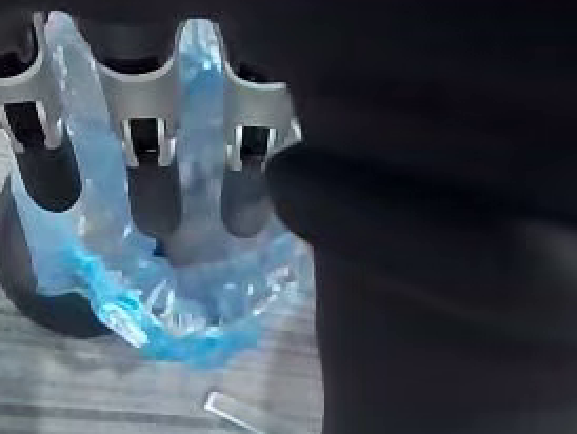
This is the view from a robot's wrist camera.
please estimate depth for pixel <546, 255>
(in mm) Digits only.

57

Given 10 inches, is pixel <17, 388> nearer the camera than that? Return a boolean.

False

